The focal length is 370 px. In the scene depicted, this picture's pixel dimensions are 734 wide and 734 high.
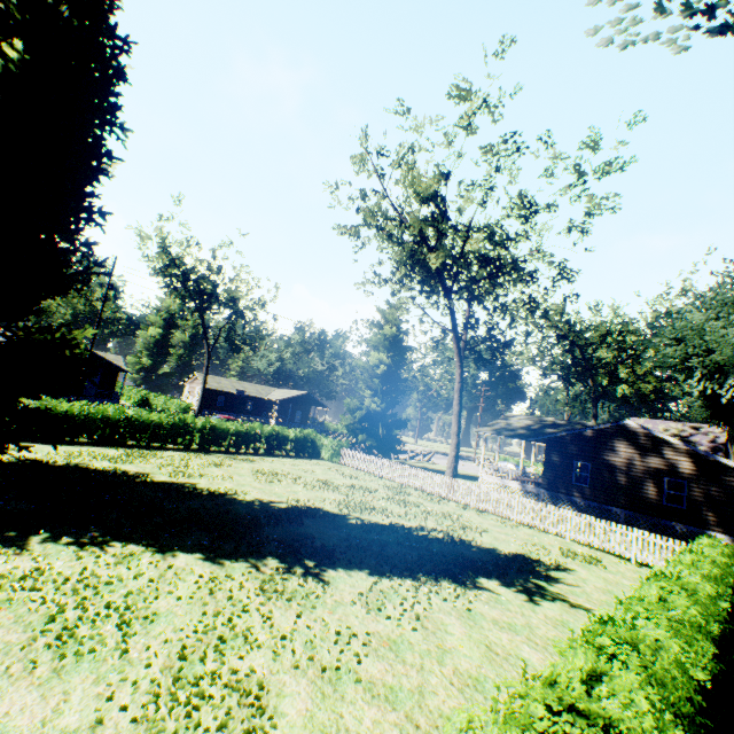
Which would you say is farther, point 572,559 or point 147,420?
point 147,420

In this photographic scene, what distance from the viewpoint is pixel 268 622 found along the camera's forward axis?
22.5 feet

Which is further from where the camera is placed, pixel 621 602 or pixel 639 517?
pixel 639 517

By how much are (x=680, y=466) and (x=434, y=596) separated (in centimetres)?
2120

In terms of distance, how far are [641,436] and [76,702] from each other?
2832 cm

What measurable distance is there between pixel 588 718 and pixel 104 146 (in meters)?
20.0

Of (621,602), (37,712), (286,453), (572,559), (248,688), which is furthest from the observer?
(286,453)

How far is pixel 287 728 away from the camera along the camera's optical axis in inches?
184

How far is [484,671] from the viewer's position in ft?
21.3

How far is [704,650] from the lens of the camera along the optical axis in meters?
5.22

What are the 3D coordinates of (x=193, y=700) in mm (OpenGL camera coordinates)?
(-2299, -4408, -4855)

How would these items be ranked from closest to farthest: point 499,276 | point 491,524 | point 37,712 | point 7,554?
point 37,712 < point 7,554 < point 491,524 < point 499,276

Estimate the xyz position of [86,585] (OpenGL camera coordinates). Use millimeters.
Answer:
(-5322, -4146, -6965)

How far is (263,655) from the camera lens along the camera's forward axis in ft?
19.5

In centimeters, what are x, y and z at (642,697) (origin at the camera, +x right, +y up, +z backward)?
(278, -333, -370)

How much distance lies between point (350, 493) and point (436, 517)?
462 centimetres

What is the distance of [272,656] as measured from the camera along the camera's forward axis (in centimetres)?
589

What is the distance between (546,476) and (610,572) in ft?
46.6

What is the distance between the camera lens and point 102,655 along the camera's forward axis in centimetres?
536

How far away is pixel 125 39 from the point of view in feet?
48.3

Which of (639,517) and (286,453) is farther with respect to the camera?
(286,453)

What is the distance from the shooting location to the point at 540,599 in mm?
9992

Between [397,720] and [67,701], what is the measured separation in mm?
4230
